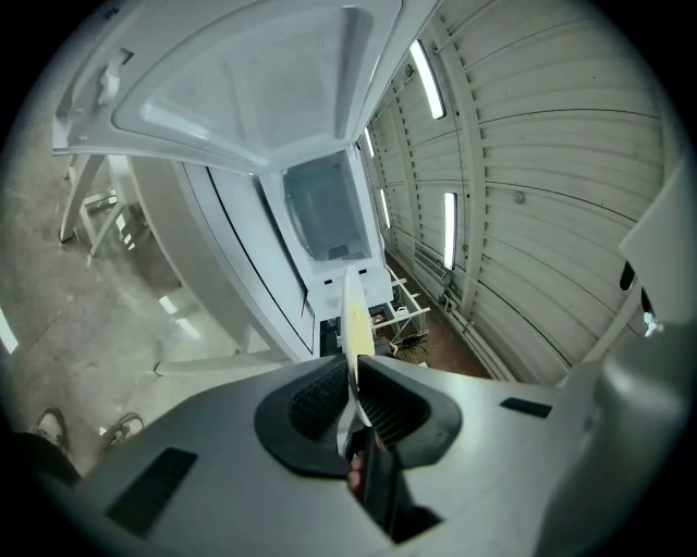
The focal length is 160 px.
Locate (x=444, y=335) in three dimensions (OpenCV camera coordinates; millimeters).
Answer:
(1714, 1064, 2657)

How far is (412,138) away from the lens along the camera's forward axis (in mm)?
2675

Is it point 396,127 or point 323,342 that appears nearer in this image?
point 323,342

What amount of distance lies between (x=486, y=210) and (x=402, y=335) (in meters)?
2.36

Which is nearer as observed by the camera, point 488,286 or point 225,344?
point 225,344

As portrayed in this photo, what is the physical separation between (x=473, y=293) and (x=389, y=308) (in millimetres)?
1508

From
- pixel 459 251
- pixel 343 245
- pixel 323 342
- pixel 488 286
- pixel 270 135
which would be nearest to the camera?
pixel 270 135

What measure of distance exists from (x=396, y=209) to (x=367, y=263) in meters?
4.50

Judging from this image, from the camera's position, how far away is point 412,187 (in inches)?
132.25

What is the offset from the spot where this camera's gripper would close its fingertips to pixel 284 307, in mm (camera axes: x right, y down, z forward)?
(-145, 11, 221)

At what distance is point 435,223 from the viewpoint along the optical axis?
3.13 m

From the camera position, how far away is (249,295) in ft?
0.77

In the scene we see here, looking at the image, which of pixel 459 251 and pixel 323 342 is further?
pixel 459 251

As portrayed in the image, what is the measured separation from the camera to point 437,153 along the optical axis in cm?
222.8

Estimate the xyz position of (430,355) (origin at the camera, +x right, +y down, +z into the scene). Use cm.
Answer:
(133.9, 130.3, 243.4)

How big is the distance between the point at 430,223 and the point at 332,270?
11.616 ft

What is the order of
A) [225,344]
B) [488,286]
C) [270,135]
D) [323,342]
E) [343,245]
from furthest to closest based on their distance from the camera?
[488,286] > [323,342] > [343,245] > [225,344] > [270,135]

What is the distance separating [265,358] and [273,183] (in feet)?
1.42

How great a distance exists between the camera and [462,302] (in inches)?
104.45

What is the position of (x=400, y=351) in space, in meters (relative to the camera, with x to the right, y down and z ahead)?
(0.821, 1.230, 2.503)

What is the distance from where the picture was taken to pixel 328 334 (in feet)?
5.51

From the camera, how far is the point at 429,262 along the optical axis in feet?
11.01

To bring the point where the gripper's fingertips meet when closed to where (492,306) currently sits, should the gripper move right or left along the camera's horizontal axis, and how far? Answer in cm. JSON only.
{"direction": "right", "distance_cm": 223.2}

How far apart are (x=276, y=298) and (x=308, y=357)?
160 mm

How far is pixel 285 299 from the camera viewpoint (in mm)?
347

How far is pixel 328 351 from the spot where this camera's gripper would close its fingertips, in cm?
165.6

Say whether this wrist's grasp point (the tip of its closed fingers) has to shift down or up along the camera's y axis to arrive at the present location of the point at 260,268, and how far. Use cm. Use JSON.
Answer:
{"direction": "up", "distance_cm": 7.0}
